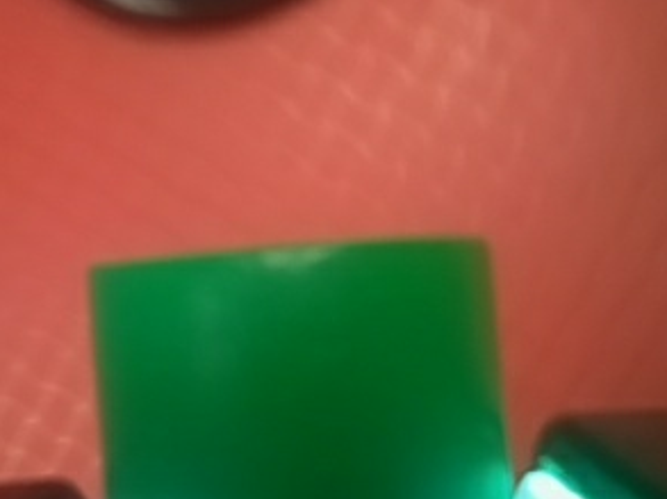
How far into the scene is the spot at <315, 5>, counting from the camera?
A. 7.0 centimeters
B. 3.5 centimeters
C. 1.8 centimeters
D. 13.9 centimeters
D
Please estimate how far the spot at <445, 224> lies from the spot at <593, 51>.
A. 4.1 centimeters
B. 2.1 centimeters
A
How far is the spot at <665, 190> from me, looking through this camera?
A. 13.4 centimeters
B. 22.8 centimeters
A
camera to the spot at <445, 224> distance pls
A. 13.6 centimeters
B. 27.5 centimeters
A
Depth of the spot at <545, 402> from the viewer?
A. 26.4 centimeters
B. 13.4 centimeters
B
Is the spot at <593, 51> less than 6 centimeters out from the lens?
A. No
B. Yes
A
